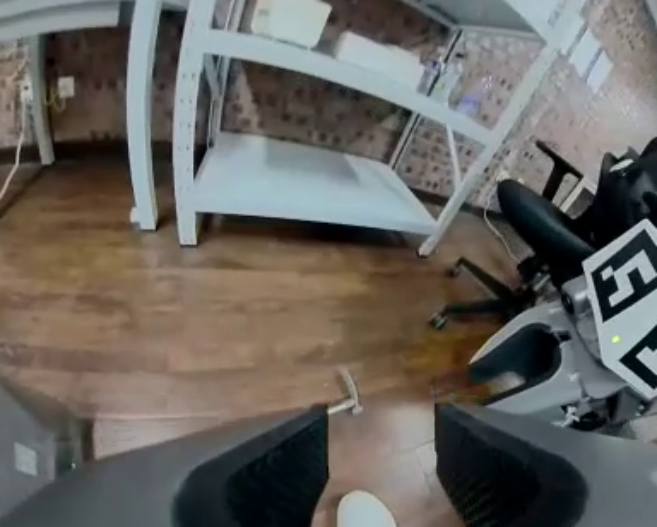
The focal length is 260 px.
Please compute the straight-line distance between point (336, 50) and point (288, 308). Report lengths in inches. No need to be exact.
30 inches

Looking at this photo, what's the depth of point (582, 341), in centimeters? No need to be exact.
12 centimeters

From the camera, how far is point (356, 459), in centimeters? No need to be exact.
48 centimeters

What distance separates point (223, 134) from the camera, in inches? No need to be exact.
45 inches

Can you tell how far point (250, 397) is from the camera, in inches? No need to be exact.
21 inches

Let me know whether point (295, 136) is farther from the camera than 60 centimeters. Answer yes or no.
Yes

